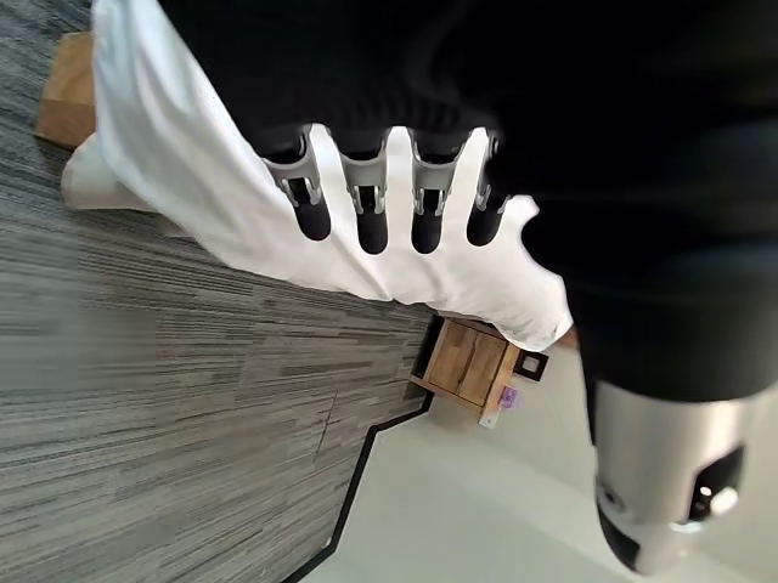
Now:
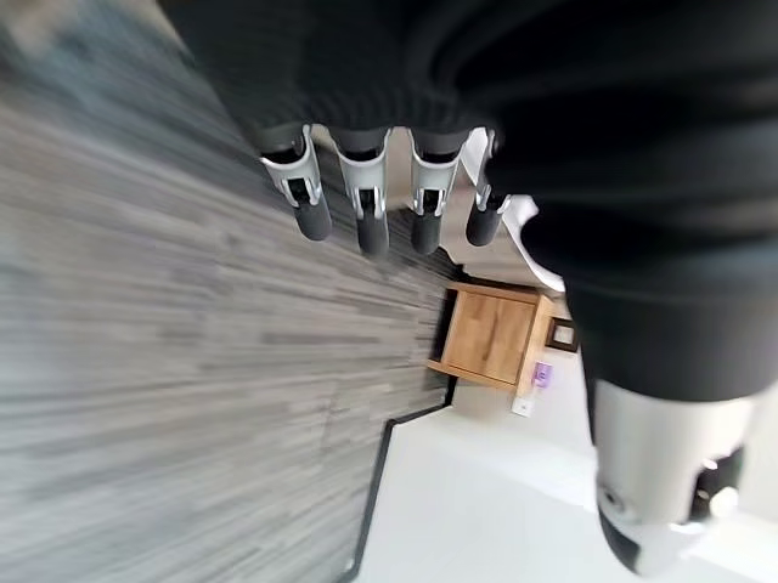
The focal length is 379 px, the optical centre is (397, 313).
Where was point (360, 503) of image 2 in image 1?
[342, 493]
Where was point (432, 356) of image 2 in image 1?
[414, 371]
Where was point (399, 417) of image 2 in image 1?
[381, 423]
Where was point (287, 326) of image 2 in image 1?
[301, 360]
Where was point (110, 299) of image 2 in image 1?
[182, 357]
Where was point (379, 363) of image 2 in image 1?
[370, 382]
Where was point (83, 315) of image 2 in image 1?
[164, 370]
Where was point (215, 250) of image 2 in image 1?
[255, 312]
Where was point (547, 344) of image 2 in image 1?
[515, 370]
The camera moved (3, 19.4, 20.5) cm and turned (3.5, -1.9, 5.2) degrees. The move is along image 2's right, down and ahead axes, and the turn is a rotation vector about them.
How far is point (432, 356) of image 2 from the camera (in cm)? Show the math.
Match in image 1: (414, 371)
Lens distortion: small
Corrected for the turn = (414, 371) rotated by (-3.5, 1.9, -5.2) degrees = (433, 393)
Shift in y = 393 − 356 = 37 px
Pixels from centre = 393 − 313 = 80 px
Depth = (focal length × move down − pixels from centre × move ahead) ÷ shift = (379 × 19.4 − 80 × 20.5) ÷ 37 = (7352.6 − 1640) ÷ 37 = 5712.6 ÷ 37 = 154.4 cm
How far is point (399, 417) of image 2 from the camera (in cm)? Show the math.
Match in image 1: (381, 423)
Lens distortion: small
Corrected for the turn = (381, 423) rotated by (-3.5, 1.9, -5.2) degrees = (405, 449)
Shift in y = 449 − 417 = 32 px
Pixels from centre = 449 − 313 = 136 px
Depth = (focal length × move down − pixels from centre × move ahead) ÷ shift = (379 × 19.4 − 136 × 20.5) ÷ 32 = (7352.6 − 2788) ÷ 32 = 4564.6 ÷ 32 = 142.6 cm
